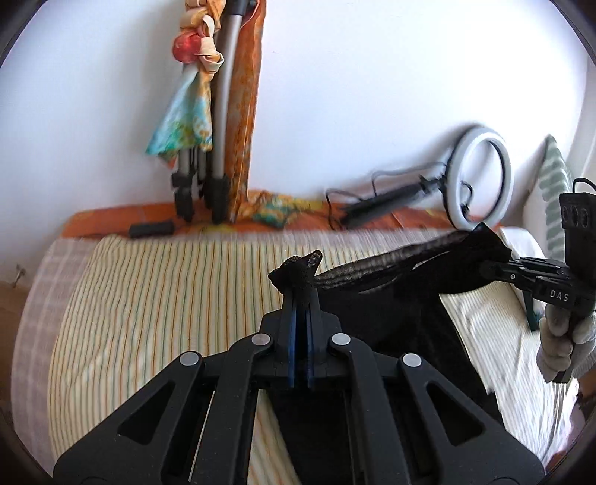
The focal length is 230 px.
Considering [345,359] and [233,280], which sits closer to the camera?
[345,359]

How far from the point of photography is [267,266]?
25.3 centimetres

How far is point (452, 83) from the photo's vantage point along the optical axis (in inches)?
10.22

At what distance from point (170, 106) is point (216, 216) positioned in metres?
0.153

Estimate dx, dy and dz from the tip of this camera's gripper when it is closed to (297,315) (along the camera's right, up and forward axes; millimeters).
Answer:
(-1, 0, -36)

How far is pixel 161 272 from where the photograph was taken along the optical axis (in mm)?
217

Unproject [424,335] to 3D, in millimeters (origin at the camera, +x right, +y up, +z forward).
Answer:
(135, -110, 208)

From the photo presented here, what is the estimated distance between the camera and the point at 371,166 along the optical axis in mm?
347

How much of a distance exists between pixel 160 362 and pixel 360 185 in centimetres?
36.6

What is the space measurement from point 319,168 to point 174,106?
0.724 ft

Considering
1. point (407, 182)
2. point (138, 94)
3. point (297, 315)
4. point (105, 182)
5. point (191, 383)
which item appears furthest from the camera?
point (407, 182)

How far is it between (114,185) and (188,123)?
186mm

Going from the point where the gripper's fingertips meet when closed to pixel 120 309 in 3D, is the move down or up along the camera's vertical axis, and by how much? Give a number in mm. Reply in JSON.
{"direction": "down", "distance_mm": 42}

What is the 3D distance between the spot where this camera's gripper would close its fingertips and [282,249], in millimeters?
147

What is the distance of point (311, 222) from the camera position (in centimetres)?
33.2

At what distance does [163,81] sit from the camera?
0.201 m

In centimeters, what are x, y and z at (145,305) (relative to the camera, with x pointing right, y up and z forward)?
(-15.7, -7.1, 18.6)

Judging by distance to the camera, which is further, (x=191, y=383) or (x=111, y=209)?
(x=111, y=209)

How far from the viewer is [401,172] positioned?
36.4cm

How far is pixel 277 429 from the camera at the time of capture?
13.3 centimetres

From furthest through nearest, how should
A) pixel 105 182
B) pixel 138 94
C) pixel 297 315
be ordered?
pixel 105 182 → pixel 138 94 → pixel 297 315

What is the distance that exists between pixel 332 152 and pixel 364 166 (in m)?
0.061

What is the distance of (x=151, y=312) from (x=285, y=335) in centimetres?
18.0

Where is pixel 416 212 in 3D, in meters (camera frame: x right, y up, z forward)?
(0.234, 0.046, 0.423)

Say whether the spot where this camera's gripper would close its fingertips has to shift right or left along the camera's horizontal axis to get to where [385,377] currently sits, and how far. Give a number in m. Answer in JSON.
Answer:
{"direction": "right", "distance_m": 0.028}

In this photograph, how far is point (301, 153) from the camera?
12.31 inches
